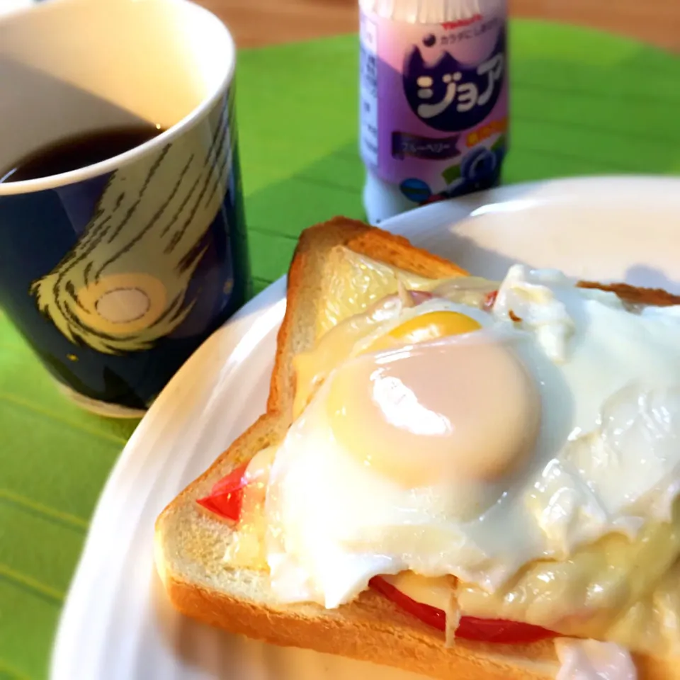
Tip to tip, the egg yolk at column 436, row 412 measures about 2 in.
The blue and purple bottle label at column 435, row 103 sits 12 in from the camera.
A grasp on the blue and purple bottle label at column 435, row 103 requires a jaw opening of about 2 in.
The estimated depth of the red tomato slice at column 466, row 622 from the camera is 10 in.
